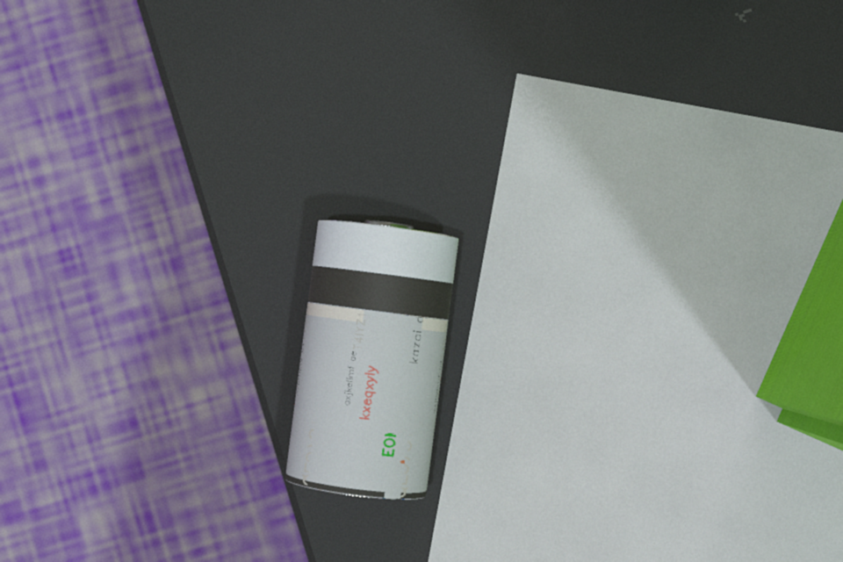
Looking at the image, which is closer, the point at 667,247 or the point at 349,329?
the point at 349,329

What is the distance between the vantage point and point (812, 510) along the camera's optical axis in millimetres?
422

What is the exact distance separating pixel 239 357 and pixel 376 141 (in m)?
0.711

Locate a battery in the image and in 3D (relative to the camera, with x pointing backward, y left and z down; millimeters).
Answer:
(371,359), at (-390, 11, 18)

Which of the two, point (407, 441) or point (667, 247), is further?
point (667, 247)

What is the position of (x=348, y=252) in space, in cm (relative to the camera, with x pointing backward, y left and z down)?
(-39.2, 1.6, -0.6)

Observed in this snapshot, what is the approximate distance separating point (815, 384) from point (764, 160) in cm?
7.4

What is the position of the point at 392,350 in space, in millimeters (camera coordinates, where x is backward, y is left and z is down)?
(-390, 7, 16)

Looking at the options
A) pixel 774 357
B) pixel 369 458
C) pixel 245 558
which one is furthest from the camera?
pixel 245 558

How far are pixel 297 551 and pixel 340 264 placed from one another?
75.0 centimetres

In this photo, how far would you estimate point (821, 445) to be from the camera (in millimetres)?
422

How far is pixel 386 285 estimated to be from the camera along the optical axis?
1.279ft

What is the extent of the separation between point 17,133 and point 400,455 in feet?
2.577

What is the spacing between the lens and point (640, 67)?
423 millimetres

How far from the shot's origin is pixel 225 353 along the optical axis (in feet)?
3.678

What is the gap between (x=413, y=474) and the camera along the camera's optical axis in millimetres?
395

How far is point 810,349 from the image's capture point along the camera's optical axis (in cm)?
38.7

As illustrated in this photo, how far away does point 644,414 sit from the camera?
0.422 m
